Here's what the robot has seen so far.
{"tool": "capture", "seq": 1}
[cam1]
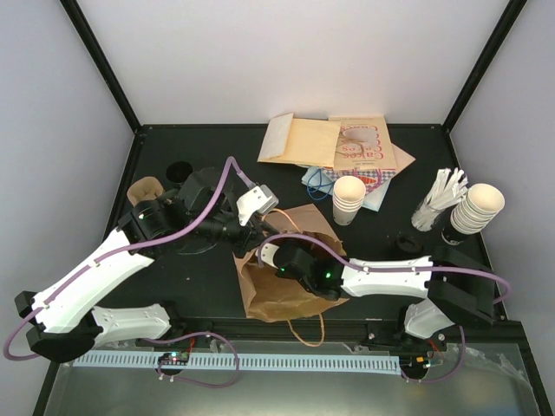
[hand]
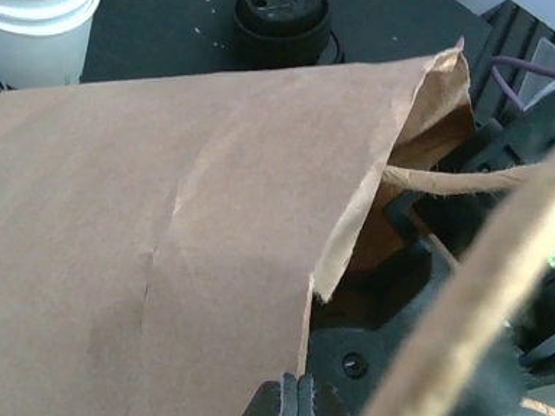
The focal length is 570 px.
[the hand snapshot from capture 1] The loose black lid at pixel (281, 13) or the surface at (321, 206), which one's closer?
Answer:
surface at (321, 206)
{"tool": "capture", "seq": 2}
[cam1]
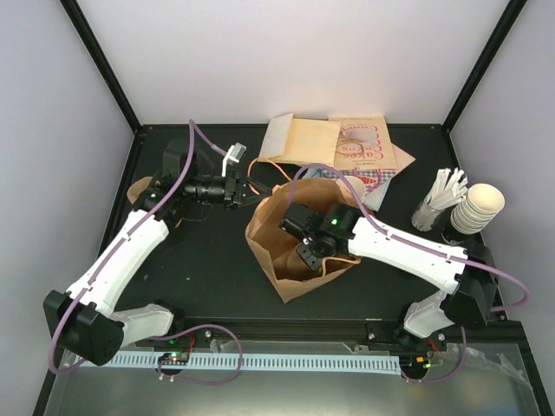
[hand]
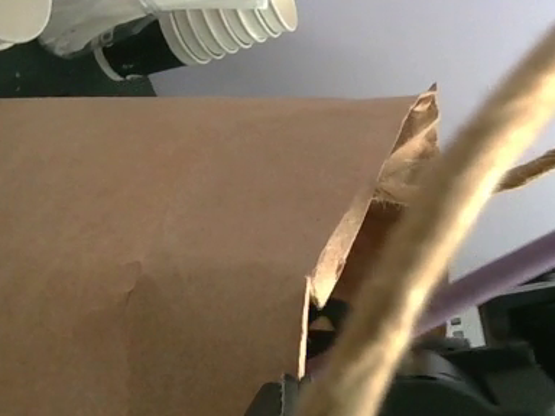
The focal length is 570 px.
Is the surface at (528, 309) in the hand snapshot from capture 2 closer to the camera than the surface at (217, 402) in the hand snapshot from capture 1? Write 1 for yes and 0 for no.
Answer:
0
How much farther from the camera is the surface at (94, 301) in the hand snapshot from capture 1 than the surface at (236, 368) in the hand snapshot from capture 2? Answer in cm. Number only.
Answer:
5
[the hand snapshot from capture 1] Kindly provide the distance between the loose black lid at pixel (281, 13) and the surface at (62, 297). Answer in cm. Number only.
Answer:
39
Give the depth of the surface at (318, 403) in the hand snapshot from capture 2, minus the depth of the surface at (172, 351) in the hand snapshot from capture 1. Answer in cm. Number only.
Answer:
-6
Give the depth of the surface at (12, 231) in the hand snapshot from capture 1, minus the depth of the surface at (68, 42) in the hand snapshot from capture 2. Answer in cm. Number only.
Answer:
-37
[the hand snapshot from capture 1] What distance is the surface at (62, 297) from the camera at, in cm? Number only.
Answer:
16
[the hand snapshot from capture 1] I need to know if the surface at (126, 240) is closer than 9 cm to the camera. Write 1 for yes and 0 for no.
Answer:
0
